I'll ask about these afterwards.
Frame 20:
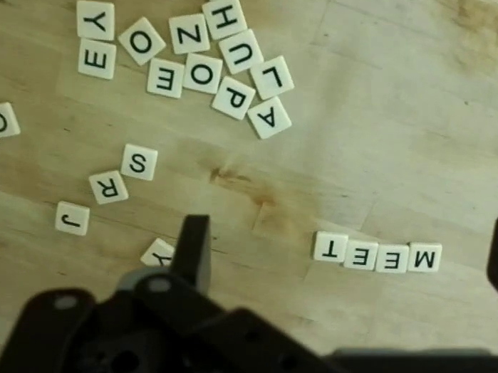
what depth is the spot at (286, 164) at I'd estimate 297 millimetres.
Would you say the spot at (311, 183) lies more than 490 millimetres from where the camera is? nope
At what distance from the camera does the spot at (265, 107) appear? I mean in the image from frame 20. 283 millimetres or so.
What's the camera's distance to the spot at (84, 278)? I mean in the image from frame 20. About 334 millimetres.
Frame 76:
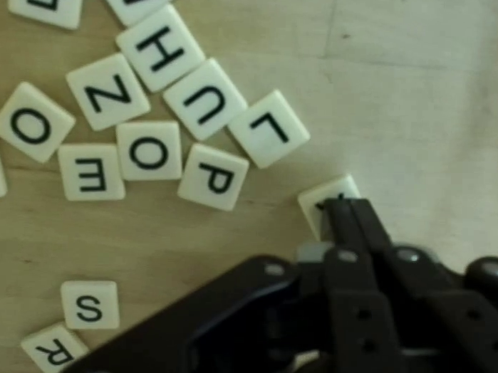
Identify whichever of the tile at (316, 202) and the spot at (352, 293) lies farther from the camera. The tile at (316, 202) is further.
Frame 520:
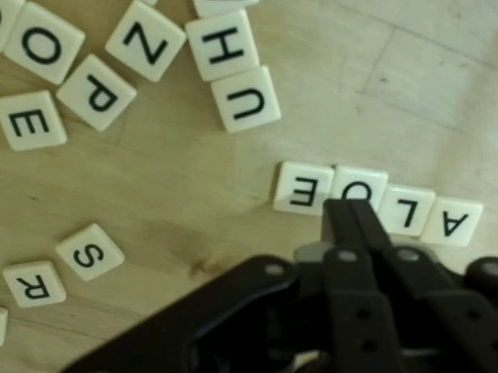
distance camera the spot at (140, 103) 171 millimetres or so.
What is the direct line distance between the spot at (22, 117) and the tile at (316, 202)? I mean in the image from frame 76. About 94 millimetres, straight-line.
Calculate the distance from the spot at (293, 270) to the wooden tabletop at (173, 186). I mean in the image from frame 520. Around 76 millimetres, point to point.
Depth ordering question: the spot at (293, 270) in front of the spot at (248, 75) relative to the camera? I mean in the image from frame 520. yep
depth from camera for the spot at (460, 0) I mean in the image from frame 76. I'd say 147 millimetres.
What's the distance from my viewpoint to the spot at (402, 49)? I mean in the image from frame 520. It's roughly 164 millimetres from the lens.
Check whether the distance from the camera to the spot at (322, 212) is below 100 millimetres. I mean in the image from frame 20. nope
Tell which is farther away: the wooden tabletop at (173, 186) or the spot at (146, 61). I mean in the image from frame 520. The wooden tabletop at (173, 186) lies farther out.
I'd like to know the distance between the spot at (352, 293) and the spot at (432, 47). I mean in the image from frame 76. Close to 85 millimetres.
